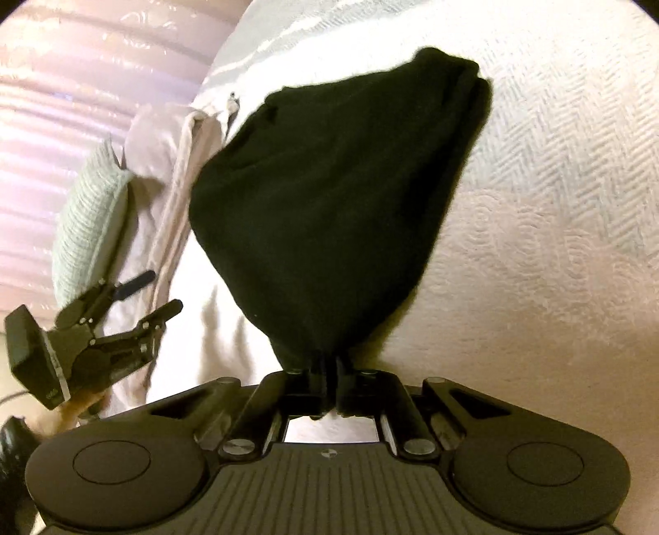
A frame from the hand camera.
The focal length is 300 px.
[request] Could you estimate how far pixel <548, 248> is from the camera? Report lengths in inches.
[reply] I'd say 5 in.
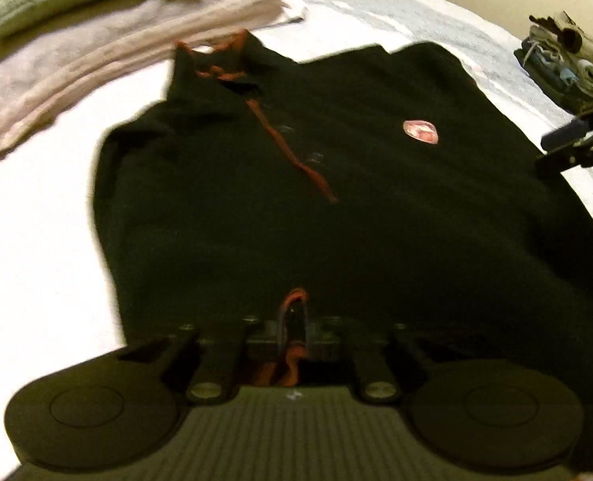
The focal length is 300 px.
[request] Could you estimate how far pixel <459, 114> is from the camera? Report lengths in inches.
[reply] I'd say 11 in.
